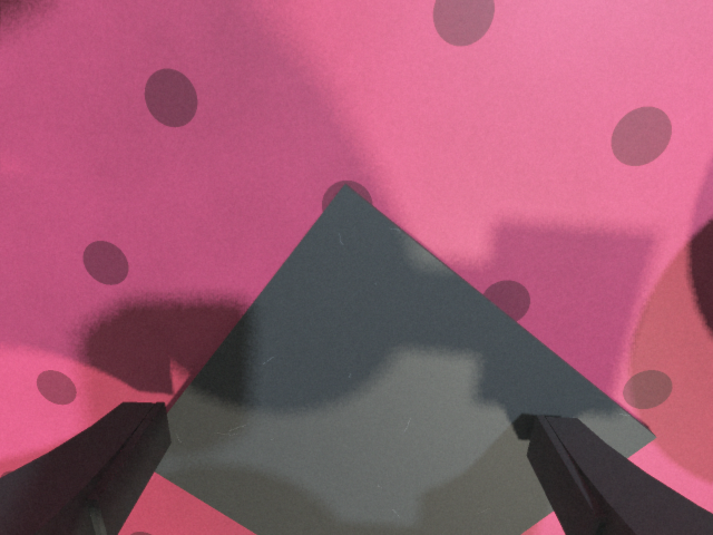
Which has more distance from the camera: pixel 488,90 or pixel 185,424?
Pixel 185,424
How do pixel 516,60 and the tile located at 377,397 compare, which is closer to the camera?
Pixel 516,60
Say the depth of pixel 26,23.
74 millimetres
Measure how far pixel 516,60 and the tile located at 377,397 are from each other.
74 millimetres
